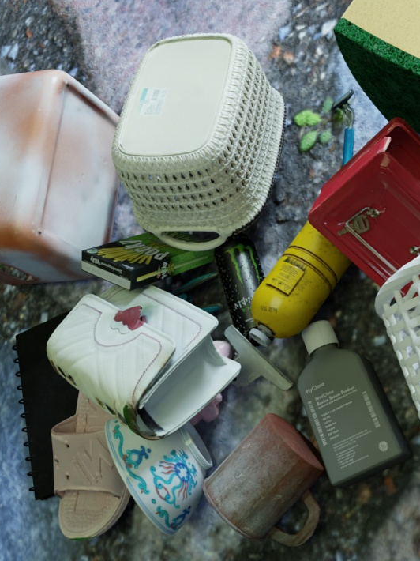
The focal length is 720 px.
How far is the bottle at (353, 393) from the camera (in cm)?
78.9
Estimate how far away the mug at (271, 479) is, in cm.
77.2
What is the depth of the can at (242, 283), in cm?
87.1
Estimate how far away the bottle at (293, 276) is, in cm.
81.2
